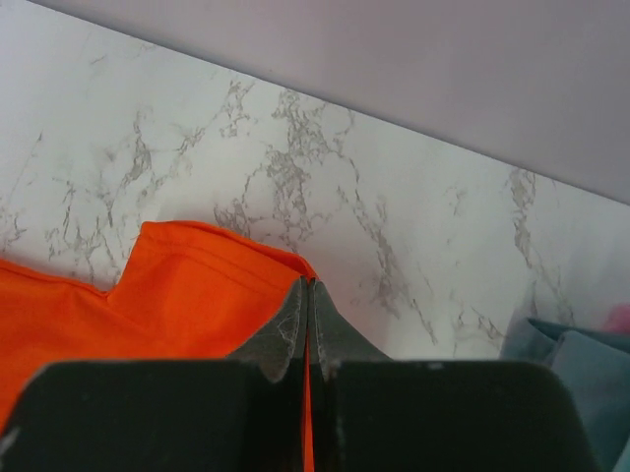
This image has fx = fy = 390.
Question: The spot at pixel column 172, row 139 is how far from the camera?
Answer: 26.2 cm

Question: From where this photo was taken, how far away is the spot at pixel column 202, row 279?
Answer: 23.3 cm

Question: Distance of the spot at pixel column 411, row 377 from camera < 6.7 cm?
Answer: yes

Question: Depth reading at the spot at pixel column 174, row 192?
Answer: 25.6 cm

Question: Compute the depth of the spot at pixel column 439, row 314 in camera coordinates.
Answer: 24.8 cm

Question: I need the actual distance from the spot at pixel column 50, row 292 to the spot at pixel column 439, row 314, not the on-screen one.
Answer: 24.5 cm

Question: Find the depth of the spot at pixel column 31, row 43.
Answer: 27.0 cm

